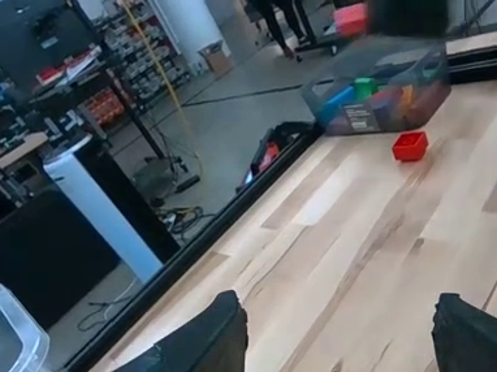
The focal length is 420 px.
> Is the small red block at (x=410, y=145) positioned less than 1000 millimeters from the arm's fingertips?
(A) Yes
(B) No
(A)
